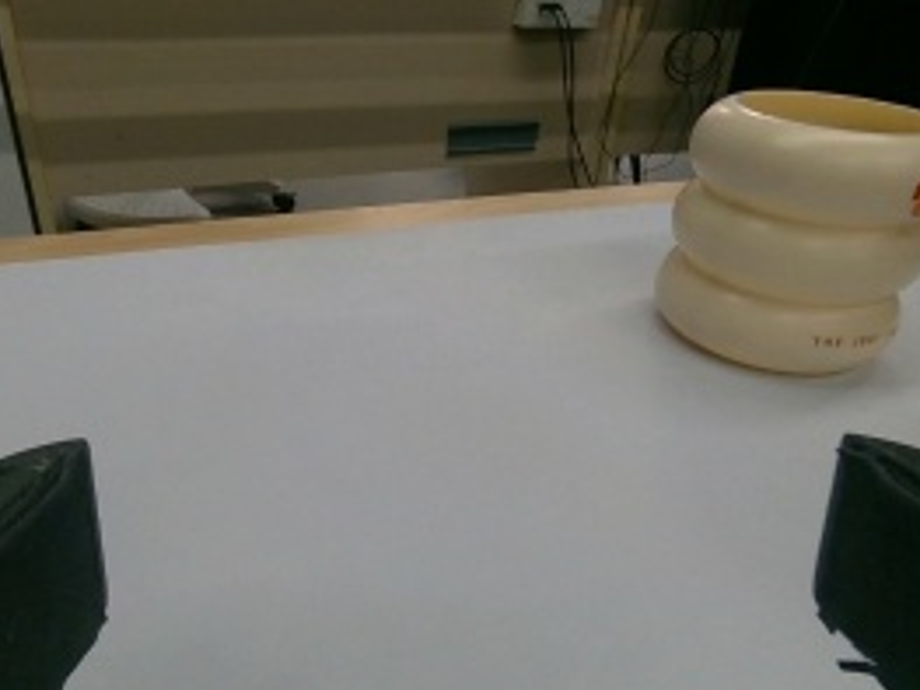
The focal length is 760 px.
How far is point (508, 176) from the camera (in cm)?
165.6
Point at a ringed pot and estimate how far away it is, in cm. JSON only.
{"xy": [809, 225], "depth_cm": 29.0}
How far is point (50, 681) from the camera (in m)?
0.079
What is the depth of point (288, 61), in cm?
136.2
